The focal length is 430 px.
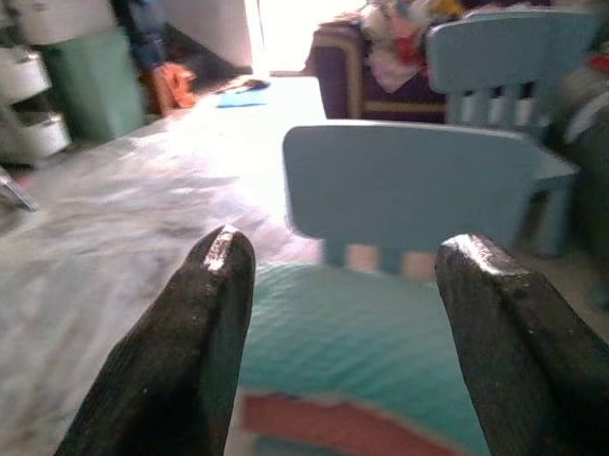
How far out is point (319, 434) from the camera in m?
0.56

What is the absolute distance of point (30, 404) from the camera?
3.397ft

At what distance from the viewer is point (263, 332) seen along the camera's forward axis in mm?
573

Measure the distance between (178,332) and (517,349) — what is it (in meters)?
0.05

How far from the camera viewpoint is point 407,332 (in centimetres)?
52.8

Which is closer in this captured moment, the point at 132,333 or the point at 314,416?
the point at 132,333

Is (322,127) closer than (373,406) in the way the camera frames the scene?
No

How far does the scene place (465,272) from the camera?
0.09 metres

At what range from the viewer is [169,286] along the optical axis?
0.07 metres

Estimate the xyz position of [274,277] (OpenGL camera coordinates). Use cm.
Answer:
(-4.6, -7.6, -66.8)

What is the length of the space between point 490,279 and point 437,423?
466mm

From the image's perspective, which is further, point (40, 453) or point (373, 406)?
point (40, 453)

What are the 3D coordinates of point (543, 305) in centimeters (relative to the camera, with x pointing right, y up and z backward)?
(3.7, -1.2, -6.8)

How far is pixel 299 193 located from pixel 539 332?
63.7 centimetres

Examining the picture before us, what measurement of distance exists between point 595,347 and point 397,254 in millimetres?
633

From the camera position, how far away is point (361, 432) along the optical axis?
54.0 cm

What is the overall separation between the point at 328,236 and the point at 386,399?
0.936ft

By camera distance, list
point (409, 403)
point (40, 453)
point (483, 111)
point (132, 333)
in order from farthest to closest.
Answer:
point (483, 111) → point (40, 453) → point (409, 403) → point (132, 333)

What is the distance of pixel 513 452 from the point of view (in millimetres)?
69

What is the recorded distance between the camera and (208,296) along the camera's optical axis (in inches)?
2.76

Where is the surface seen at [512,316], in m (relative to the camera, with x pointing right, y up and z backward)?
(0.032, -0.014, -0.067)

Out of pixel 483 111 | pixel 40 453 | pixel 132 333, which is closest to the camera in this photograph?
pixel 132 333
